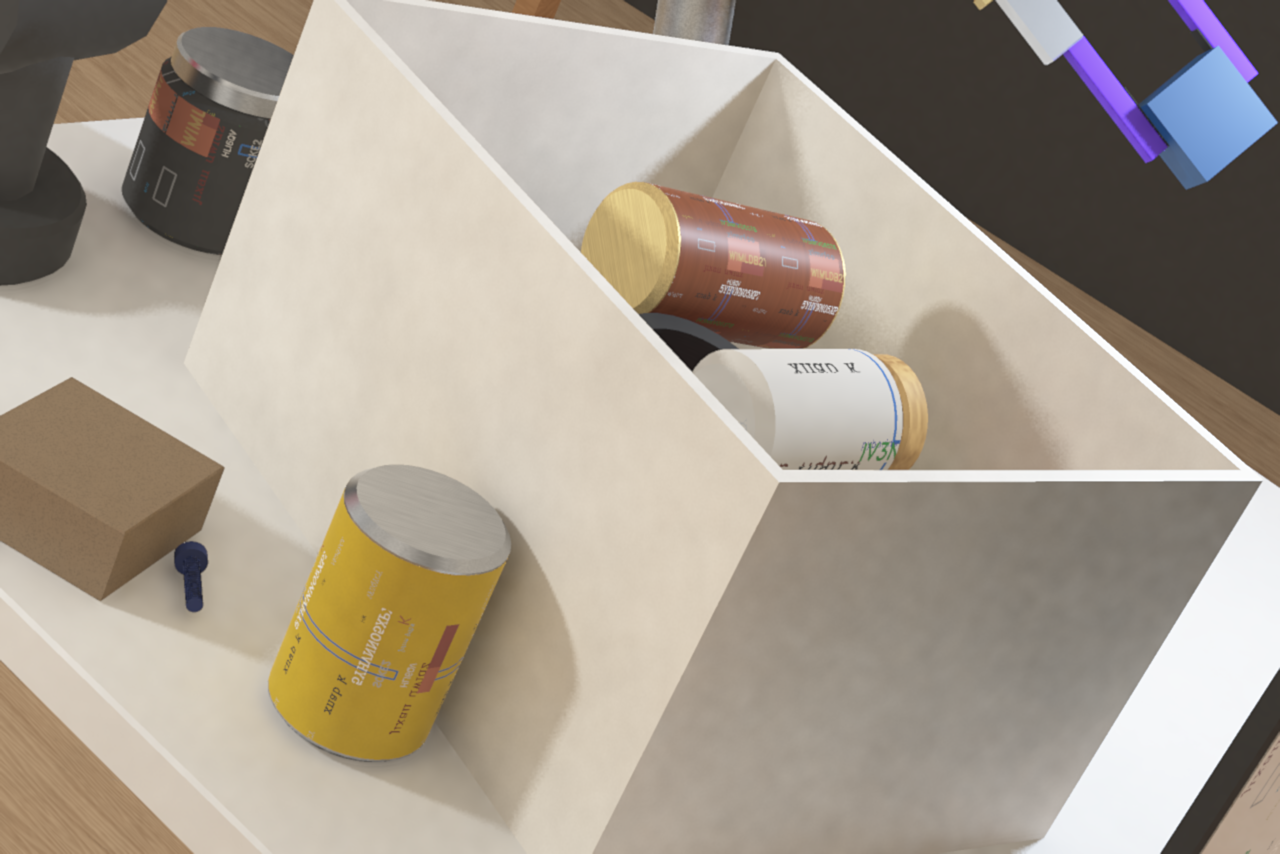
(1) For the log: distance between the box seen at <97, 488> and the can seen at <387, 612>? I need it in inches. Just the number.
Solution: 6.2
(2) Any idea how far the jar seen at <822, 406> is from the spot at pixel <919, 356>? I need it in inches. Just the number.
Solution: 9.9
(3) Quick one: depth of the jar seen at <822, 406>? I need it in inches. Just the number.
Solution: 40.0
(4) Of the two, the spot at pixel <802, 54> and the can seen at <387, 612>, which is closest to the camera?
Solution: can seen at <387, 612>
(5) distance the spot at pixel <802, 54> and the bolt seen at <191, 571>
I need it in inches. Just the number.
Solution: 135.4
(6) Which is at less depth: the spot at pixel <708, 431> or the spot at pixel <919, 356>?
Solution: spot at pixel <708, 431>
